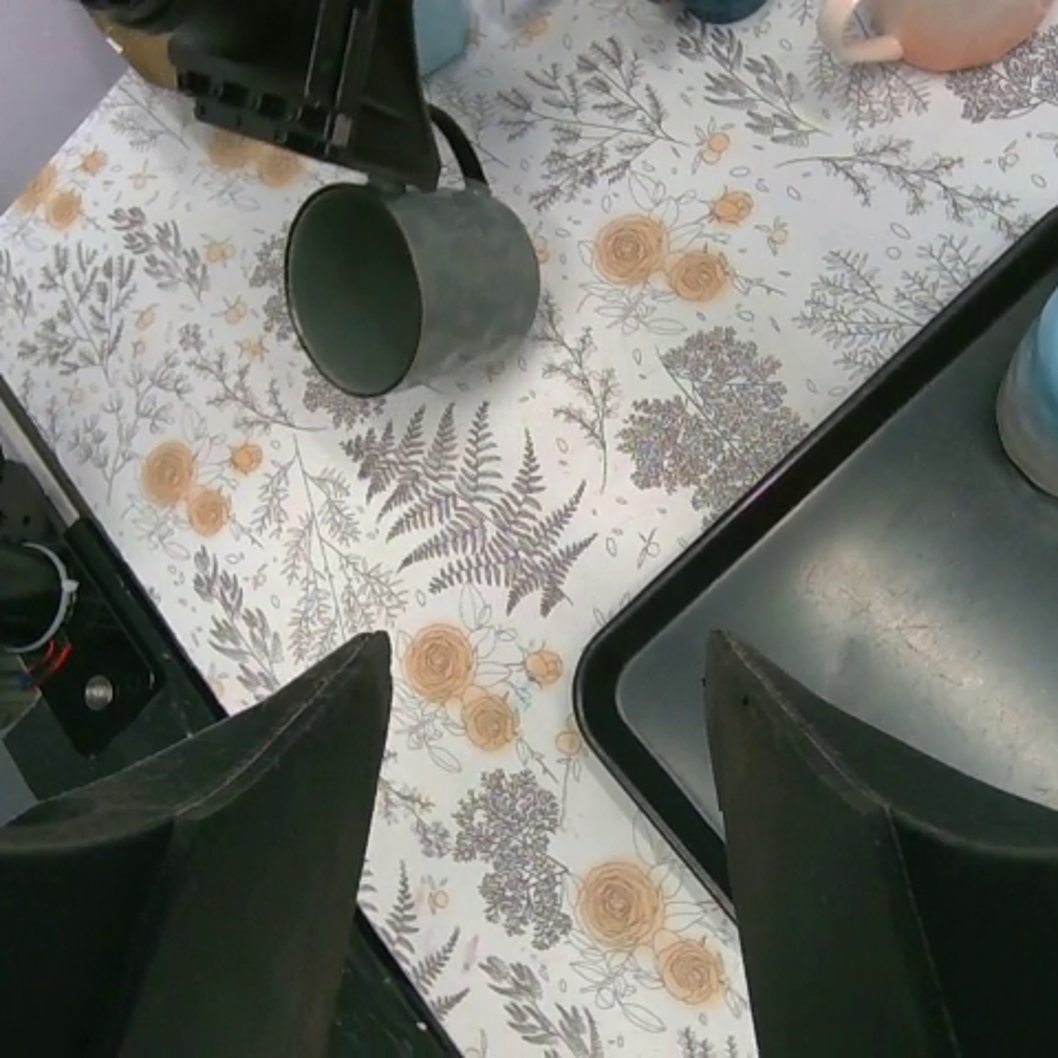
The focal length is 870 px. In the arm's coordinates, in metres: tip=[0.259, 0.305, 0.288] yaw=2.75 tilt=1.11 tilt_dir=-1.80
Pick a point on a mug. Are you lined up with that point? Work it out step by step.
Mug: at (408, 285)
Where the gripper would land if lowered vertically: (731, 696)
Error right in the image ≈ -0.119 m
Error up in the image ≈ 0.173 m
Image right, in the arm's axes = (cos(yaw), sin(yaw)) = (cos(2.75), sin(2.75)) = (-0.924, 0.382)
Image up, in the arm's axes = (-sin(yaw), cos(yaw)) = (-0.382, -0.924)
Move = error right * image right + error up * image up = -0.119 * (-0.924, 0.382) + 0.173 * (-0.382, -0.924) = (0.044, -0.205) m
New position = tip + move = (0.259, 0.305) + (0.044, -0.205) = (0.303, 0.100) m
Length of the move = sqrt(0.044^2 + (-0.205)^2) = 0.210 m
Lined up (within 0.02 m)? 0.210 >= 0.02, so no
